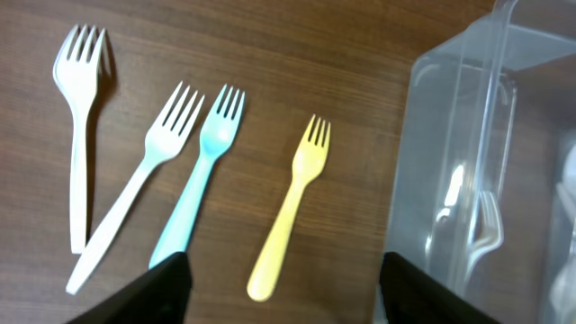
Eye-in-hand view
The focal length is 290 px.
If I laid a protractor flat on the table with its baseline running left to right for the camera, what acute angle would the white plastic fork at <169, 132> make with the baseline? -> 58 deg
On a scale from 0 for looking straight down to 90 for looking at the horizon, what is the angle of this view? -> 11 deg
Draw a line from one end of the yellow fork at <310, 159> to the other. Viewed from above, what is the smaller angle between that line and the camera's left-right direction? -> 68 deg
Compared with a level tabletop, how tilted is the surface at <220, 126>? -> 5 deg
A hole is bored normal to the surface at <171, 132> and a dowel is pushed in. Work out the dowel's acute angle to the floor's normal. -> 5 deg
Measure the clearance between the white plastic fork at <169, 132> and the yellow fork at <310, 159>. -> 8.3 cm
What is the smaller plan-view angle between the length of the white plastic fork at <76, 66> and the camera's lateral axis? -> 84 deg
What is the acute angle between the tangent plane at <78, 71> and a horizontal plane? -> 3 deg
